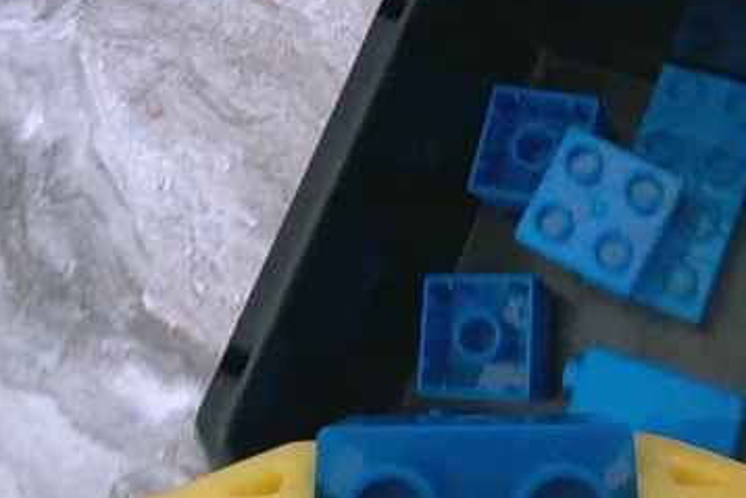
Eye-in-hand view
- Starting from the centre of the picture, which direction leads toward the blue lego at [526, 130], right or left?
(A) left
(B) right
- B
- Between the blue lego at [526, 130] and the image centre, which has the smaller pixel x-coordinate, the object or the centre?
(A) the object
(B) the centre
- B
